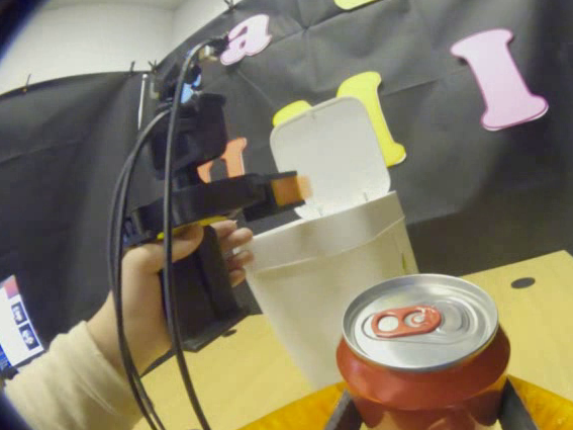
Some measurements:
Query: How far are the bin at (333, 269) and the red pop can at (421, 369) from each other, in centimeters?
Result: 27.0 cm
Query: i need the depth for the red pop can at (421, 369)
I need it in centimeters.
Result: 7.7 cm
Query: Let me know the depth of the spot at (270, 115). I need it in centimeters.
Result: 99.3 cm
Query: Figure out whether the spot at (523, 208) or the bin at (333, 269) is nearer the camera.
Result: The bin at (333, 269)
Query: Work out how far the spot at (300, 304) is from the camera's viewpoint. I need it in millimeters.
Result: 380 mm
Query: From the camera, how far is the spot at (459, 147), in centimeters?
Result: 65.3 cm
